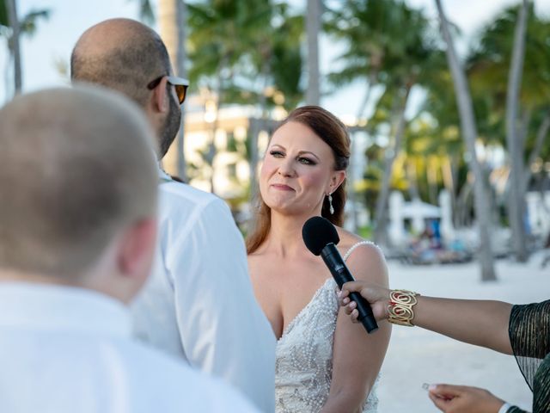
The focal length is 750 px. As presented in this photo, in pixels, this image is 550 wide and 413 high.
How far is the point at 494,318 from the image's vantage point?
2641 millimetres

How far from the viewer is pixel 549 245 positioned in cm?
3002

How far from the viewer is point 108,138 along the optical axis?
97 centimetres

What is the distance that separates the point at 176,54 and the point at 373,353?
824 centimetres

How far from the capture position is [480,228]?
73.5ft

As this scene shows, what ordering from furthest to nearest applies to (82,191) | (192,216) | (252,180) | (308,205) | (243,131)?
(243,131) > (252,180) > (308,205) > (192,216) > (82,191)

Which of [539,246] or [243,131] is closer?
[539,246]

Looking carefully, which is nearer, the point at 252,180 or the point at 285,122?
the point at 285,122

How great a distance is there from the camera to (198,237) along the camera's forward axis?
5.82ft

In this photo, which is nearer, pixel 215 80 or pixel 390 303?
pixel 390 303

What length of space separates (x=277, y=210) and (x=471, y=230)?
59.1 meters

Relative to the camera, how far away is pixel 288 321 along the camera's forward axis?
3.36m

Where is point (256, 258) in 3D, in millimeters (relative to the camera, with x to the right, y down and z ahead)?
(-92, 258, 3711)

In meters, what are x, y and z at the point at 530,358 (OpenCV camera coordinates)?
(0.87, 0.51, 2.53)

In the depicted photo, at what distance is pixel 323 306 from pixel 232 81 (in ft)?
151

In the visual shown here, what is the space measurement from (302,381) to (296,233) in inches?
29.7

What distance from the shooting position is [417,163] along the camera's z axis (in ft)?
262

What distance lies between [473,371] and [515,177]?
21914 mm

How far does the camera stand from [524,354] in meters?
2.55

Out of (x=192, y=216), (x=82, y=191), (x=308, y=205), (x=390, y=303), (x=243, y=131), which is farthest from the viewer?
(x=243, y=131)

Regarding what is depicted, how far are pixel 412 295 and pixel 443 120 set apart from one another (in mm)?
49844

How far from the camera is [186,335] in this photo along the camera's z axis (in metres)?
1.78

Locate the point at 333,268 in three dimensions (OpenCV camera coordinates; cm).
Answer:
(21, 22, 270)
